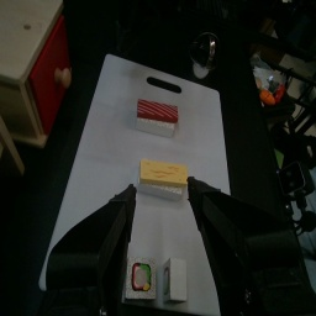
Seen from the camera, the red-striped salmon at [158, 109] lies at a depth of 33 centimetres.
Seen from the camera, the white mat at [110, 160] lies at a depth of 30 centimetres.
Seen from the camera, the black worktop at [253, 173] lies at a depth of 36 centimetres.
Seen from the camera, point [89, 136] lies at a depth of 31 centimetres.
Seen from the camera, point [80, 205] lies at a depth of 27 centimetres.
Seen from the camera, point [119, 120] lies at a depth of 34 centimetres.
